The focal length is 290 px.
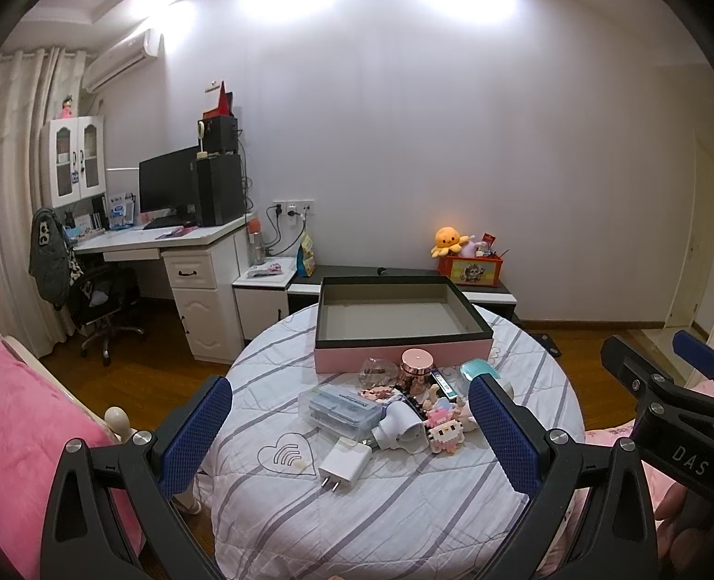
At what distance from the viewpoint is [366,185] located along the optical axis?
149.6 centimetres

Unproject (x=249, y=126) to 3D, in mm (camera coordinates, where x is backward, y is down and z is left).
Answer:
(-1382, -954, 614)

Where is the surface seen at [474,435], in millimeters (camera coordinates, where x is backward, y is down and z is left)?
(-300, 180, -147)

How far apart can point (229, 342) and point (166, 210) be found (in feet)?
3.379

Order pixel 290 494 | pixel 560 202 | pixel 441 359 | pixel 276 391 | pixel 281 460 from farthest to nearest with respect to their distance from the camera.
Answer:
pixel 560 202, pixel 441 359, pixel 276 391, pixel 281 460, pixel 290 494

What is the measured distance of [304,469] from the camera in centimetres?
26.1

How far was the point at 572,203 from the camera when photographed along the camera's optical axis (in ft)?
4.543

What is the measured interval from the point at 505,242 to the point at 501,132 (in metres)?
0.662

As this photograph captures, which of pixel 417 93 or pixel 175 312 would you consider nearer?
pixel 417 93

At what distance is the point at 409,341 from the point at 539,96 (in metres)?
1.765

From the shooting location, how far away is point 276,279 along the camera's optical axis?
4.632 ft

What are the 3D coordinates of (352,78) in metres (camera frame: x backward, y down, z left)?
(-1.242, -1.149, 0.012)

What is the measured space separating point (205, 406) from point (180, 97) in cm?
209.7

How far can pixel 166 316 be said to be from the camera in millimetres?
1841

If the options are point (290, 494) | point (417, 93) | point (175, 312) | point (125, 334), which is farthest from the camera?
point (175, 312)

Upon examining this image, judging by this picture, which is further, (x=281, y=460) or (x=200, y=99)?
(x=200, y=99)

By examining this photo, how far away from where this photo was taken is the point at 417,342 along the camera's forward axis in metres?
0.403

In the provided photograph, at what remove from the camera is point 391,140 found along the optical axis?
1381mm

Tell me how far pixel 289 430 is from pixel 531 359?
1.338 feet

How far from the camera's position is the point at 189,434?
0.070 meters

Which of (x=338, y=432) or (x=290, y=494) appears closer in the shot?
(x=290, y=494)

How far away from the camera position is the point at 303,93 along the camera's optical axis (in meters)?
1.293

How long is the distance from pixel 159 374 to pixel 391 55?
220.5cm
